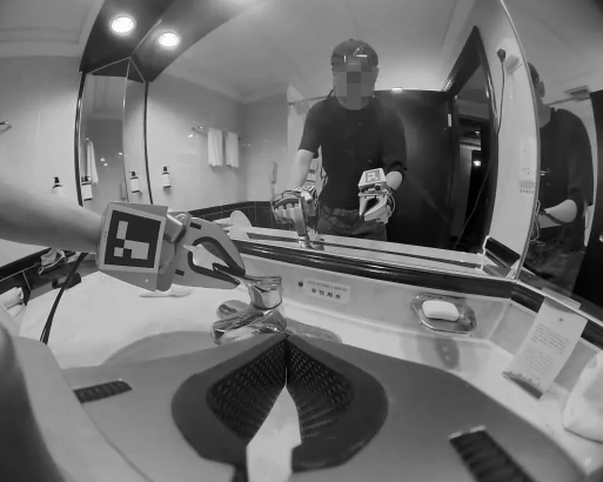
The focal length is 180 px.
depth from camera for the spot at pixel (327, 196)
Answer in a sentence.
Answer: From the lens, the spot at pixel (327, 196) is about 970 millimeters away.
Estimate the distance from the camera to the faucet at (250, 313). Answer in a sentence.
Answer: From where the picture was taken, the faucet at (250, 313) is about 262 millimeters away.
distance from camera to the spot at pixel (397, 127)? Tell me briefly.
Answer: The depth of the spot at pixel (397, 127) is 745 millimeters.
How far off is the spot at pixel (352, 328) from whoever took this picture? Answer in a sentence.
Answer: The depth at the spot at pixel (352, 328) is 322 millimeters.
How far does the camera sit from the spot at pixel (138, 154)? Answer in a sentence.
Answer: Relative to the camera, the spot at pixel (138, 154) sits at a depth of 910 millimeters.
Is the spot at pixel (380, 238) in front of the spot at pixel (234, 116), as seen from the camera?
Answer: yep
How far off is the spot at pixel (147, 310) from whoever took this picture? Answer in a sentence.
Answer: The distance between the lens and the spot at pixel (147, 310) is 323 millimeters.
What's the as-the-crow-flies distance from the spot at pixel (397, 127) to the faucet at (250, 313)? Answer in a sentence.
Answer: A string stretched from the spot at pixel (397, 127) to the faucet at (250, 313) would measure 1004 millimeters.
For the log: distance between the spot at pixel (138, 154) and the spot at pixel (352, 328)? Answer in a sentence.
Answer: Between the spot at pixel (138, 154) and the spot at pixel (352, 328), the distance is 1616 millimeters.
